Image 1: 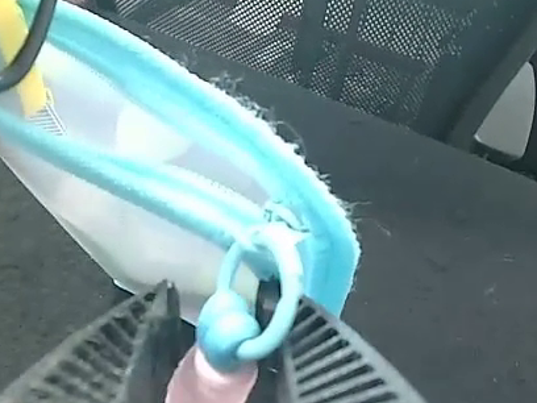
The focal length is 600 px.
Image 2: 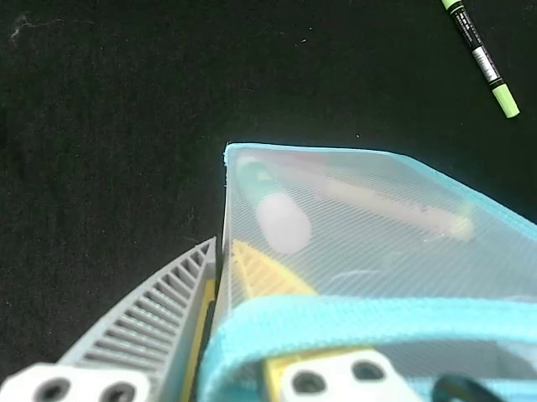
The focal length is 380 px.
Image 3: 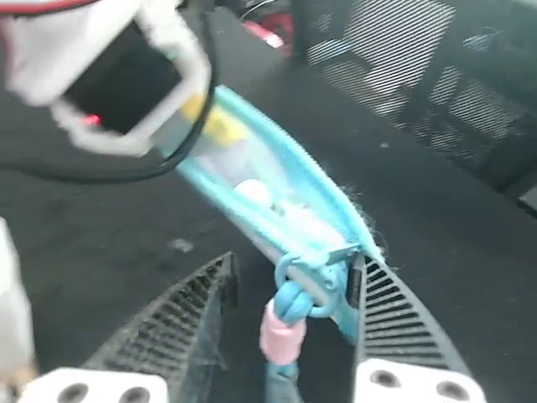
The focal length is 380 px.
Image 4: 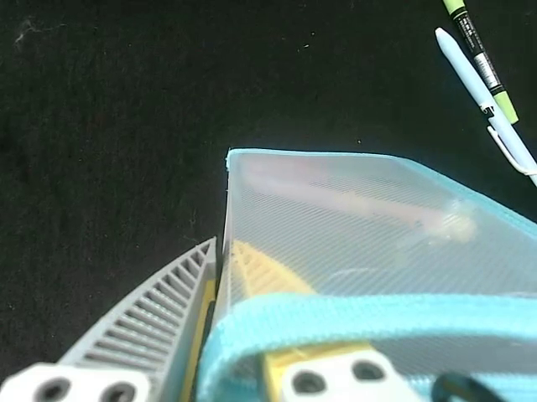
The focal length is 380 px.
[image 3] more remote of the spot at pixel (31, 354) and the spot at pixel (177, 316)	the spot at pixel (31, 354)
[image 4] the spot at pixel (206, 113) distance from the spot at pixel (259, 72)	6.2 centimeters
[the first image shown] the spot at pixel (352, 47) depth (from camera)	54.2 centimeters
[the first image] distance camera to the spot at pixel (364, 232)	36.8 centimeters
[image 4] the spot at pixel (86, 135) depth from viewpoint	34.6 centimeters
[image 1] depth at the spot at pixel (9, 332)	28.5 centimeters
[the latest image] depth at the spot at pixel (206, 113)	34.9 centimeters
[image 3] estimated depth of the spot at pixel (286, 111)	47.7 centimeters
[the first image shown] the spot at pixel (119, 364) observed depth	10.1 centimeters
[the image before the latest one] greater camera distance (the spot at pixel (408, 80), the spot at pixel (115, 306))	the spot at pixel (408, 80)
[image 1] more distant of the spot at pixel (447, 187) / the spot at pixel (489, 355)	the spot at pixel (447, 187)
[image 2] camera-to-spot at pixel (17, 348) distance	31.3 centimeters
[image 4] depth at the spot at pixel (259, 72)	35.2 centimeters
